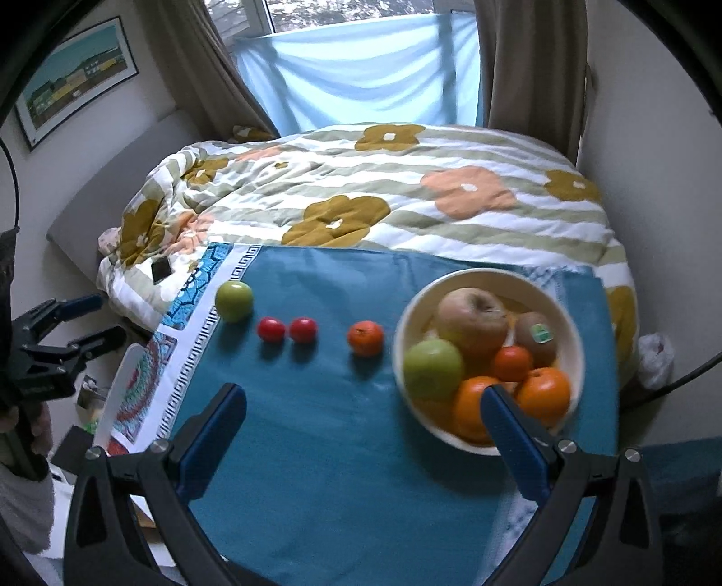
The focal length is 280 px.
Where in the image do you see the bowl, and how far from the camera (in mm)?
[406,316], 275 mm

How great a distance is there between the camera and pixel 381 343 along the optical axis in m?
0.28

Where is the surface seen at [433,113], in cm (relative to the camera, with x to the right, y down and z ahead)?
(37.9, -103.4, 117.8)

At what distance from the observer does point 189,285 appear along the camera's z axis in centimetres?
41.5

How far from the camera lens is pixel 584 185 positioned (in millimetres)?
649

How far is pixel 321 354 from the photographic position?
0.31 m

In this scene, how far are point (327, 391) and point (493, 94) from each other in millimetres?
1386

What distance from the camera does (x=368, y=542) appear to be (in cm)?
18.5

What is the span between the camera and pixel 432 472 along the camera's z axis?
21.7 cm

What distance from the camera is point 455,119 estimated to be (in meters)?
1.18

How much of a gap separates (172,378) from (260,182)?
2.821 ft

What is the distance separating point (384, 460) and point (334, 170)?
938 mm

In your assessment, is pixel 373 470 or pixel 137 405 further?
pixel 137 405

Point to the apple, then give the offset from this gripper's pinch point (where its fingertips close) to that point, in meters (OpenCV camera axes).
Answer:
(233, 301), offset (-0.162, -0.045, 0.192)

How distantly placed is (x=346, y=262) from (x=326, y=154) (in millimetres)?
828

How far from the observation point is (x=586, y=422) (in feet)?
0.66

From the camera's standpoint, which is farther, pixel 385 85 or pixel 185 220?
pixel 385 85

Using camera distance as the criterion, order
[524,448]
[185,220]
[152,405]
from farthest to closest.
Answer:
[185,220] → [152,405] → [524,448]

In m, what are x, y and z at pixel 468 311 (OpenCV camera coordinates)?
(0.092, 0.003, 0.229)
